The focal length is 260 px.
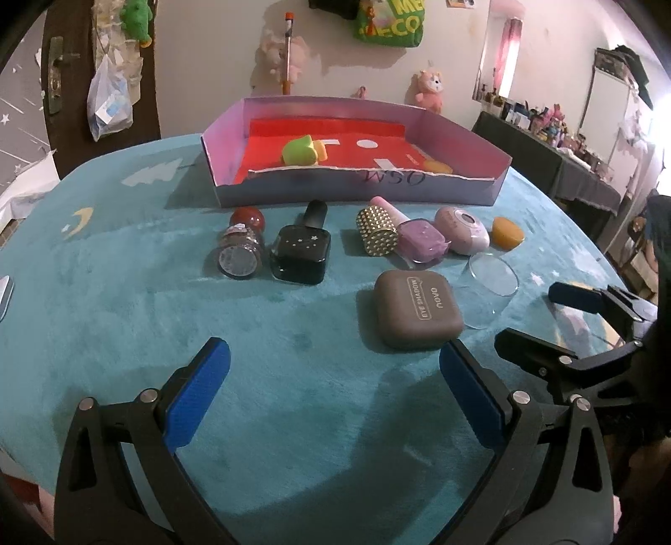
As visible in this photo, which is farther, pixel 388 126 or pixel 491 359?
pixel 388 126

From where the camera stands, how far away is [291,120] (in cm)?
34.6

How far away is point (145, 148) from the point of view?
1.139 ft

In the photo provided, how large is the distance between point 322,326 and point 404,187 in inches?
6.10

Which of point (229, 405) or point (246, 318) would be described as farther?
point (246, 318)

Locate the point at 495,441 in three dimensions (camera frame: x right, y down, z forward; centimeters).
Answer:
(4.9, 5.3, 5.3)

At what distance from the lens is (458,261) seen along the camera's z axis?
0.623 ft

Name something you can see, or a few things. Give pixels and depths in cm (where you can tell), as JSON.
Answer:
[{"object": "black nail polish bottle", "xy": [301, 251], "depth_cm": 15.4}, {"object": "open cardboard box", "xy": [357, 190], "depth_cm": 22.3}, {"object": "clear round lid", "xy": [493, 274]}, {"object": "orange round soap", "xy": [506, 232], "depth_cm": 20.4}, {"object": "purple nail polish bottle", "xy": [420, 241], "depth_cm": 17.5}, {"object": "teal blanket", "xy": [126, 293], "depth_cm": 13.7}]

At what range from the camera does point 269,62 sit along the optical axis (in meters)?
0.867

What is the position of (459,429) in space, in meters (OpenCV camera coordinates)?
(0.063, 0.082, 0.100)

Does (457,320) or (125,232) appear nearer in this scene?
(457,320)

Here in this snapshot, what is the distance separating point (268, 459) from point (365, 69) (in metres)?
1.420

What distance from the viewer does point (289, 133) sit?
0.358m

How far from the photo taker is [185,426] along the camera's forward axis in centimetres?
6.3

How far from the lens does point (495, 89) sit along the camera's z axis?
107.8 centimetres

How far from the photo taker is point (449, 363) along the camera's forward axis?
9.8cm

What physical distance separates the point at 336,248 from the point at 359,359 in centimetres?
8.6

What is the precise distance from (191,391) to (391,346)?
0.333 feet
